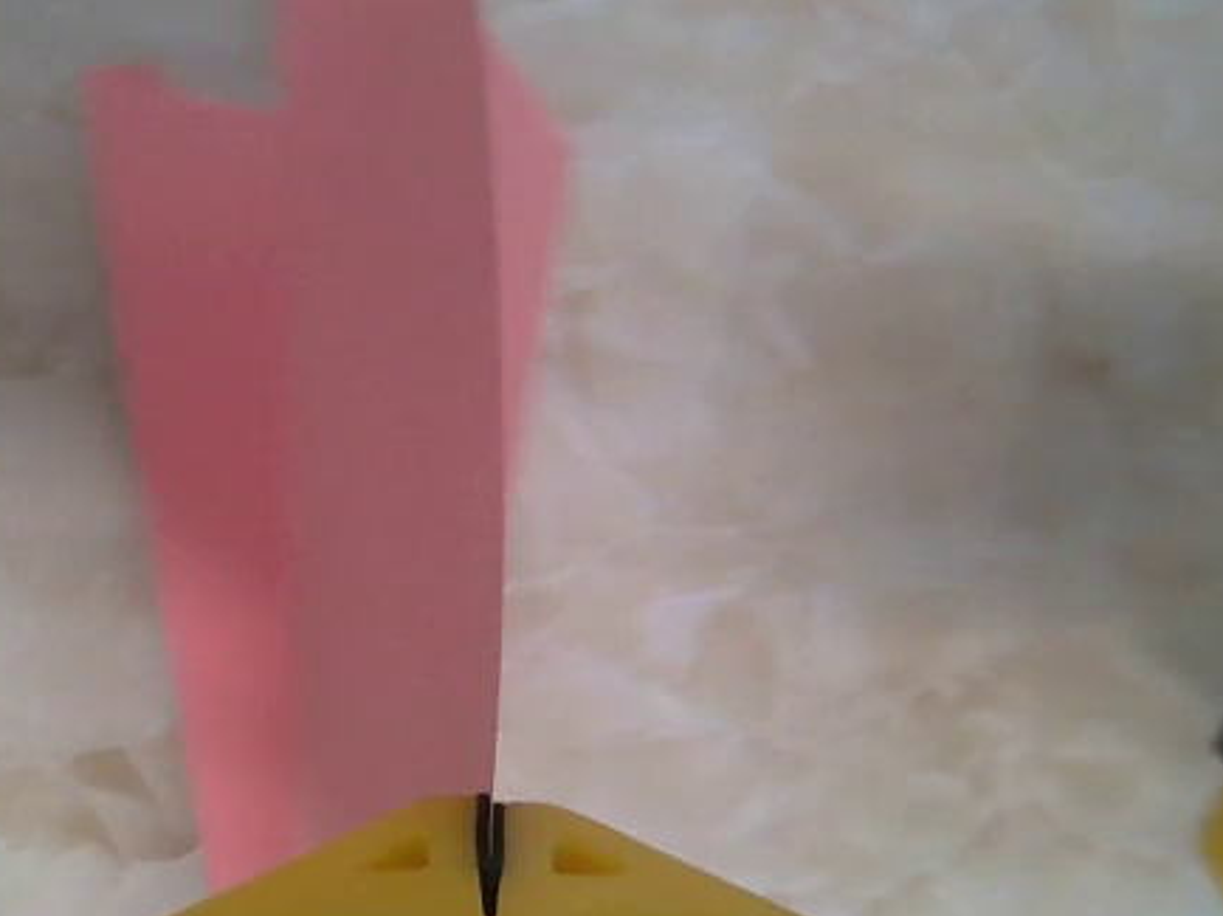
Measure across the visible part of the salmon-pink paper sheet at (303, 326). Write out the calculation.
Real span ≈ 8.0 cm
Endpoints: (120, 352), (542, 293)
Span in pixels = √((542 - 120)² + (352 - 293)²) = 426 px
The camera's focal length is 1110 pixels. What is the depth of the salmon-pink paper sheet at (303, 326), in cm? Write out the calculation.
Distance = focal length × real span / span in pixels = 1110 × 8.0 / 426 = 20.8 cm
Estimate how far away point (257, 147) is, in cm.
20.1
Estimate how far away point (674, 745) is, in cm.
22.3
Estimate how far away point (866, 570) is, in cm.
23.9
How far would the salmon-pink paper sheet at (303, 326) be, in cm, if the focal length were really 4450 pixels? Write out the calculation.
Distance = focal length × real span / span in pixels = 4450 × 8.0 / 426 = 83.6 cm
